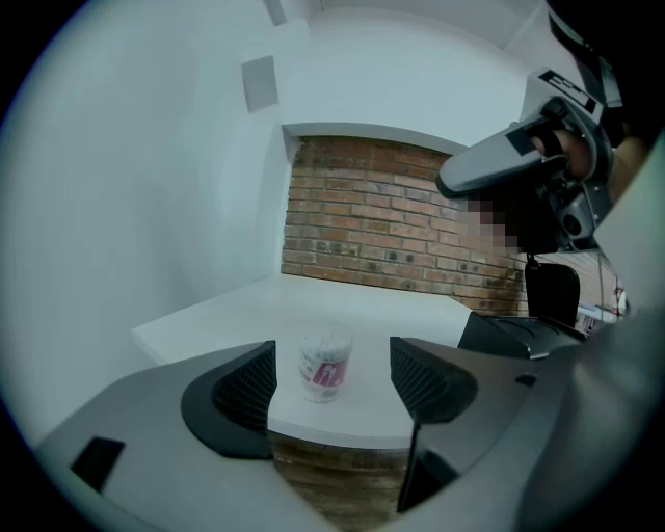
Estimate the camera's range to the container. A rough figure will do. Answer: 12 cm
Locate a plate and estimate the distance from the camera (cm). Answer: Not in frame
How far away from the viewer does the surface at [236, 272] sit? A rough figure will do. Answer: 51 cm
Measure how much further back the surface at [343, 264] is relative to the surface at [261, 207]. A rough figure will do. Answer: 16 cm
